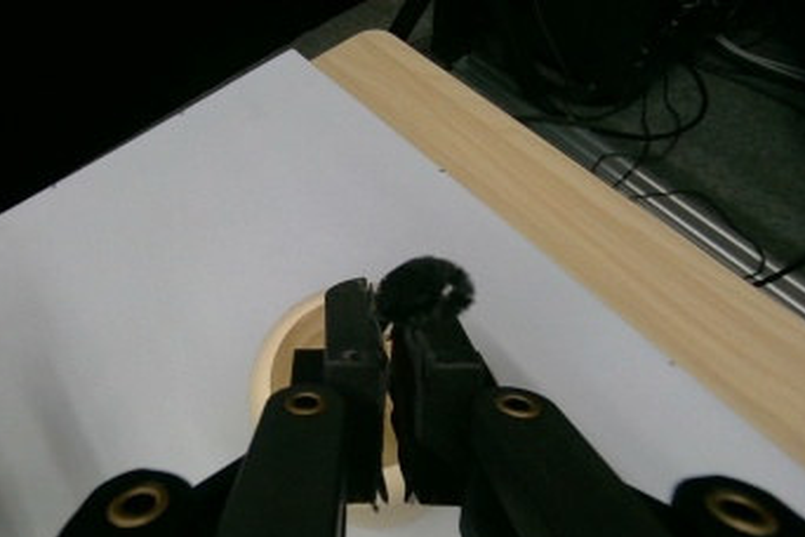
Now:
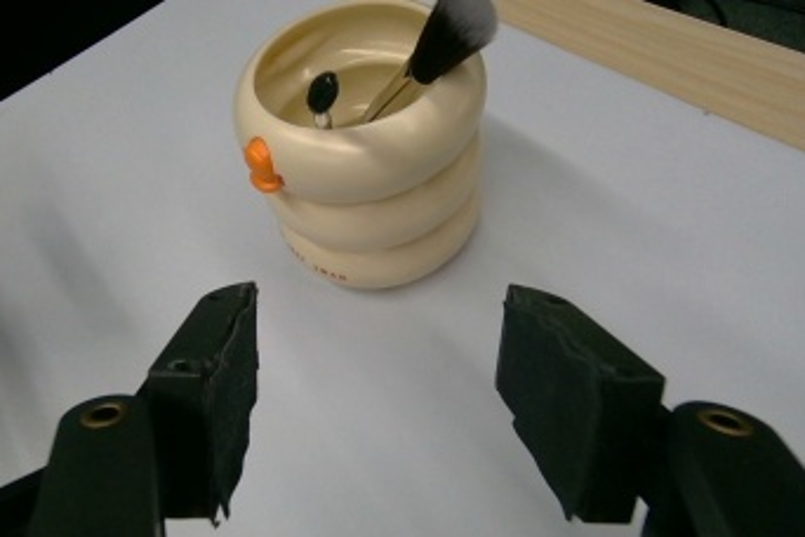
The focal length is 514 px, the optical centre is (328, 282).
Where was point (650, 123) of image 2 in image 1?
[622, 366]
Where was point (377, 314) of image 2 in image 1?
out of view
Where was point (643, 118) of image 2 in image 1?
[617, 360]
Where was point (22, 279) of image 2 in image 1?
[18, 440]
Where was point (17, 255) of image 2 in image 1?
[14, 410]
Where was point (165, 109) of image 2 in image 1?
[169, 258]
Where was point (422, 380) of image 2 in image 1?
out of view
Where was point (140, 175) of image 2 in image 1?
[140, 336]
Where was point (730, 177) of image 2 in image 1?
[685, 443]
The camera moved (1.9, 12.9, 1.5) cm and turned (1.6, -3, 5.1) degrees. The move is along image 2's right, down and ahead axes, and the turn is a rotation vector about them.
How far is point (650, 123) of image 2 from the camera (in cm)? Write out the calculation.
Match in image 1: (622, 366)
Lens distortion: small
Without the rotation = (622, 366) rotated by (-1.6, 3, -5.1) degrees = (668, 355)
Disparity in y = 355 − 123 = 232 px
Pixels from centre = 355 − 282 = 73 px
Depth = (focal length × move down − pixels from centre × move ahead) ÷ disparity = (514 × 12.9 − 73 × 1.5) ÷ 232 = (6630.6 − 109.5) ÷ 232 = 6521.1 ÷ 232 = 28.1 cm
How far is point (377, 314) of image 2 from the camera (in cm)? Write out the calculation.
Match in image 1: out of view, so can't triangulate
Depth ≈ 25.1 cm
